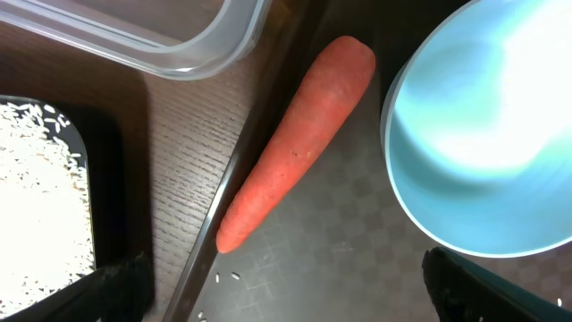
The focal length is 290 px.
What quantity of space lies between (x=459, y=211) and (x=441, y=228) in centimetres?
2.4

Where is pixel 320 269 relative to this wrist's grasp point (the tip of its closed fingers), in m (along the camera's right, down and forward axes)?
(0.023, 0.038, 0.099)

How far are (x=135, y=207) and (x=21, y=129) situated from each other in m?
0.08

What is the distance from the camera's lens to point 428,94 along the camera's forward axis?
0.16 metres

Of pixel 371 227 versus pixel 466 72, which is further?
pixel 371 227

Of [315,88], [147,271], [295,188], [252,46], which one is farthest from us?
[295,188]

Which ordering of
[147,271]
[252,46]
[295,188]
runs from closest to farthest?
[147,271] < [252,46] < [295,188]

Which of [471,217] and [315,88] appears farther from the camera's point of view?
[471,217]

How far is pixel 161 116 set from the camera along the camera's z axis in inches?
6.72

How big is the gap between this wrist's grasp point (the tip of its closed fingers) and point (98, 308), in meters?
0.05

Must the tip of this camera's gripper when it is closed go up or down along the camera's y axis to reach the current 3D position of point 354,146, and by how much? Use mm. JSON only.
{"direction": "up", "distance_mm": 43}

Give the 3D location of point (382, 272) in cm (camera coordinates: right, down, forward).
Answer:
(6.3, 7.4, 19.4)

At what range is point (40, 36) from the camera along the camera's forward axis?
160 millimetres

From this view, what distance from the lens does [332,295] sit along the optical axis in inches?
7.82

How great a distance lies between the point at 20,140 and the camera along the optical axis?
16.7 cm

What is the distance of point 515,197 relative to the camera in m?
0.17

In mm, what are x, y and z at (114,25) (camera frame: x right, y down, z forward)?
(-96, -75, 159)

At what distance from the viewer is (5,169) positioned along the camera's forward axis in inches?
6.76

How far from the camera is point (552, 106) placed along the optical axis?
0.15m

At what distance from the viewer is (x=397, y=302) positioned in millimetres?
200

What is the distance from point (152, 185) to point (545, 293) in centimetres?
27.2

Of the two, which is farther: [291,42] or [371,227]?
[371,227]

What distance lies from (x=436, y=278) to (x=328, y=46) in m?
0.11

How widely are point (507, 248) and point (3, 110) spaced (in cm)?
28.3

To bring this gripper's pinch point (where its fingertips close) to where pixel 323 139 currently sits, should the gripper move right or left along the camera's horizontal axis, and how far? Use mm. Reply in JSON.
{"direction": "right", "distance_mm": 18}

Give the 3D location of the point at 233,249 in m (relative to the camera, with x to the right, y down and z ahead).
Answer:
(-0.033, 0.053, 0.174)
